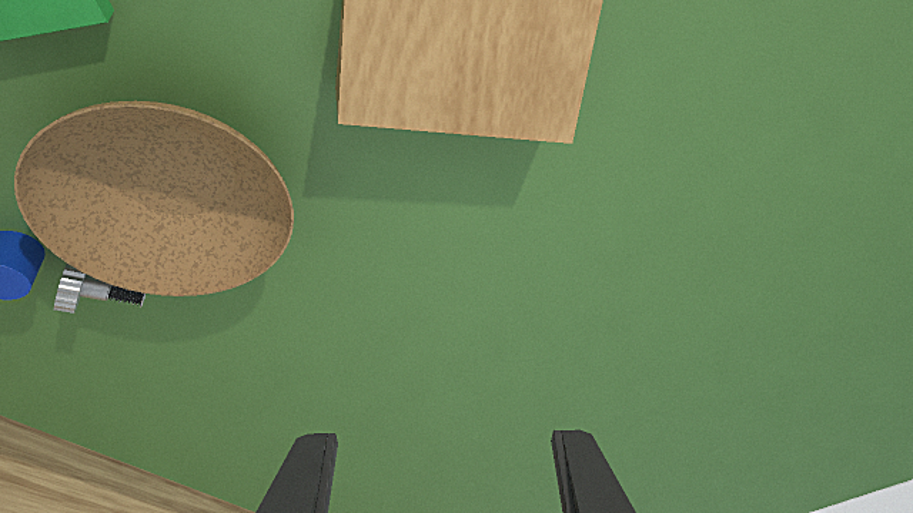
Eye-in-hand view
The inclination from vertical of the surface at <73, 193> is 48 deg.
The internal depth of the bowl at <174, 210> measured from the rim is 3.7 centimeters.
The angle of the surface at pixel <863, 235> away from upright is 90 deg.
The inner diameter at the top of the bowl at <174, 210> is 13.5 centimeters.
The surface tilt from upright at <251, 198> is 52 deg.
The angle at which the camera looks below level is 43 deg.
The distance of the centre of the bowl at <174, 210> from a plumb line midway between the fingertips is 15.7 centimeters.
